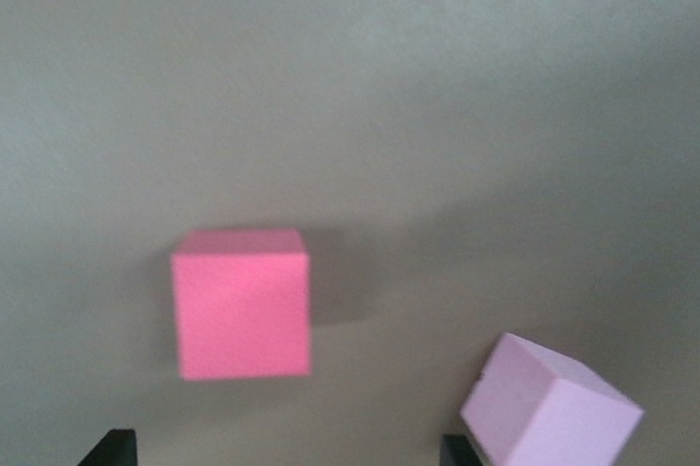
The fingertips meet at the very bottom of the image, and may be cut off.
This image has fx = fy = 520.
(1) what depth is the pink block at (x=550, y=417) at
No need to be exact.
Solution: 26cm
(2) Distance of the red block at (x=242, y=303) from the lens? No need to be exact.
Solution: 23cm
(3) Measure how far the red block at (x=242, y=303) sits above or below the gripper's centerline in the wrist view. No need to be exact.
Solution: 4cm up
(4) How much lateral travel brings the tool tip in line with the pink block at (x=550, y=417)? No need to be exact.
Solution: 13cm right
